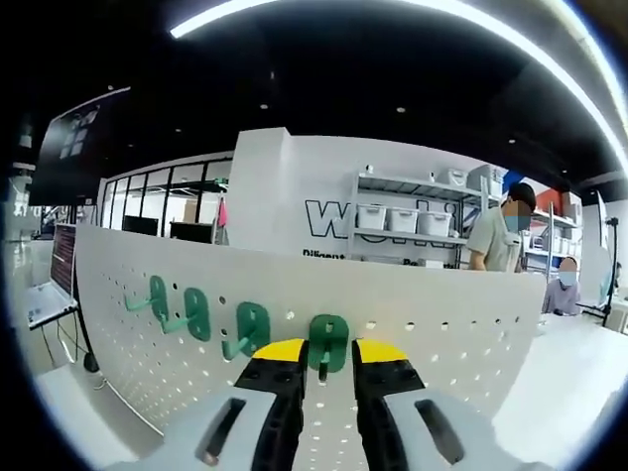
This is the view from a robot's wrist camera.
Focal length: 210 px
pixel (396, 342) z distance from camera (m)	0.12
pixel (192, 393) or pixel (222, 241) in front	pixel (192, 393)
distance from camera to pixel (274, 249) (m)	2.55
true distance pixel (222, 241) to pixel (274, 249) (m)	0.71
